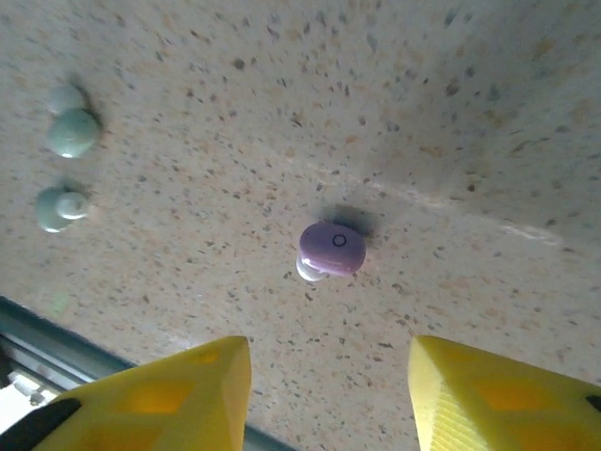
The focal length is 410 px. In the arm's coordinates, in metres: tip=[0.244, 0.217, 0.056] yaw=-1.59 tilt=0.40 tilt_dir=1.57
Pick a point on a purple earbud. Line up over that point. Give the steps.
Purple earbud: pixel (332, 248)
Where the gripper would land: (384, 251)
Gap right in the picture ~ -0.013 m
Gap up in the picture ~ 0.005 m
Picture right, in the arm's axes = (cos(yaw), sin(yaw)) = (cos(-1.59), sin(-1.59)) = (-0.019, -1.000)
Picture up, in the arm's axes = (-sin(yaw), cos(yaw)) = (1.000, -0.019)
Move = gap right * picture right + gap up * picture up = -0.013 * (-0.019, -1.000) + 0.005 * (1.000, -0.019) = (0.005, 0.013) m
New position = tip + move = (0.244, 0.217) + (0.005, 0.013) = (0.249, 0.230) m
Length of the move = sqrt(0.005**2 + 0.013**2) = 0.014 m
Lined up already (within 0.02 m)? 0.014 < 0.02, so yes
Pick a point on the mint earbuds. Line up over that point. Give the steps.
Mint earbuds: pixel (72, 131)
Where the gripper would land: (384, 251)
Gap right in the picture ~ -0.119 m
Gap up in the picture ~ 0.031 m
Picture right, in the arm's axes = (cos(yaw), sin(yaw)) = (cos(-1.59), sin(-1.59)) = (-0.019, -1.000)
Picture up, in the arm's axes = (-sin(yaw), cos(yaw)) = (1.000, -0.019)
Move = gap right * picture right + gap up * picture up = -0.119 * (-0.019, -1.000) + 0.031 * (1.000, -0.019) = (0.033, 0.118) m
New position = tip + move = (0.244, 0.217) + (0.033, 0.118) = (0.277, 0.335) m
Length of the move = sqrt(0.033**2 + 0.118**2) = 0.123 m
Lined up already (within 0.02 m)? 0.123 >= 0.02, so no
